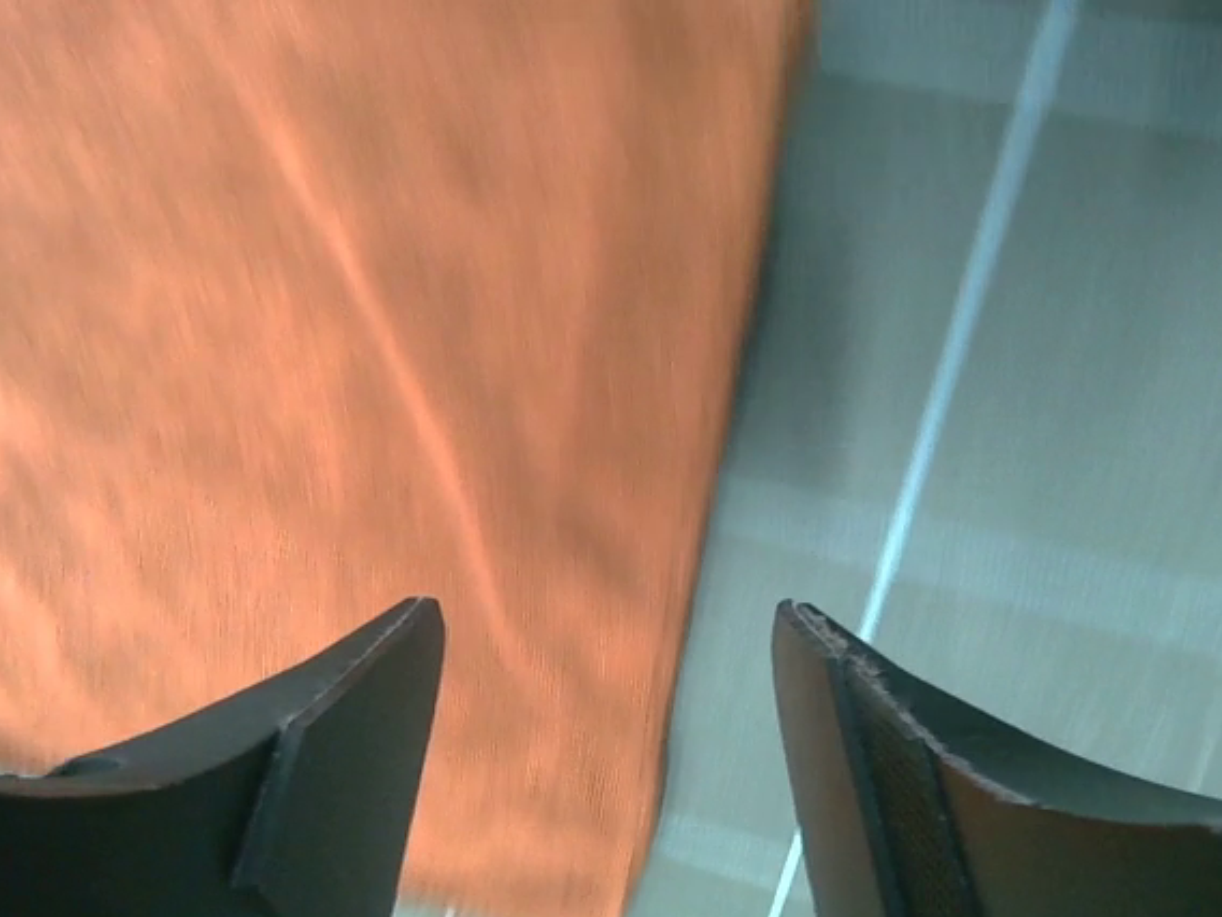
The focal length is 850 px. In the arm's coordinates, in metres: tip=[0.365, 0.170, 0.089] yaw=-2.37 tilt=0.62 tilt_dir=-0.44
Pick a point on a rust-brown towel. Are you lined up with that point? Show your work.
Rust-brown towel: pixel (336, 306)
Where the gripper would land if lowered straight down: (678, 503)
Gap right in the image ≈ -0.093 m
Gap up in the image ≈ 0.048 m
Image right, in the arm's axes = (cos(yaw), sin(yaw)) = (cos(-2.37), sin(-2.37)) = (-0.717, -0.697)
Image up, in the arm's axes = (-sin(yaw), cos(yaw)) = (0.697, -0.717)
Move = gap right × image right + gap up × image up = -0.093 × (-0.717, -0.697) + 0.048 × (0.697, -0.717) = (0.100, 0.030) m
Target = tip + move = (0.365, 0.170) + (0.100, 0.030) = (0.465, 0.200) m
Length of the move = √(0.100² + 0.030²) = 0.104 m
Lined up (within 0.02 m)? 0.104 ≥ 0.02, so no
